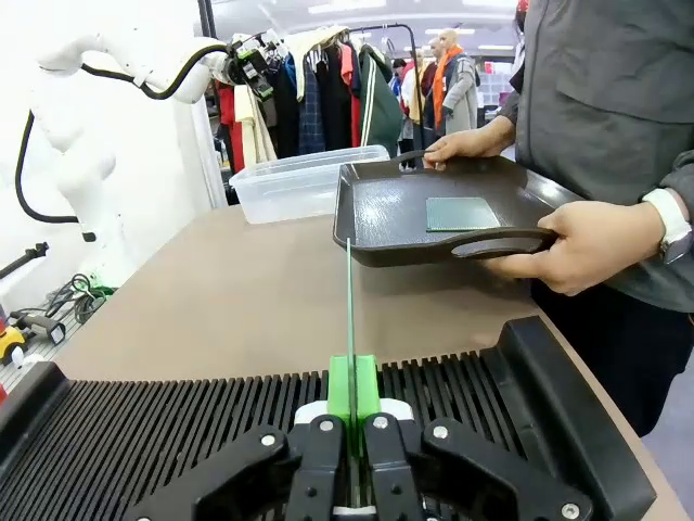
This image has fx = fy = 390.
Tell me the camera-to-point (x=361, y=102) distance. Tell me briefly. Roughly 70.5 in.
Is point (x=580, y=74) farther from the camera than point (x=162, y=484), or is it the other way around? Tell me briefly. Point (x=580, y=74), it's more distant.
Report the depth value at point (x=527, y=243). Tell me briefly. That's 13.0 in.
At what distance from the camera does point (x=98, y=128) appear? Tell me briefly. Maybe 32.3 in.
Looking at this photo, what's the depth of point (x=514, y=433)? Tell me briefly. 8.5 in, roughly.
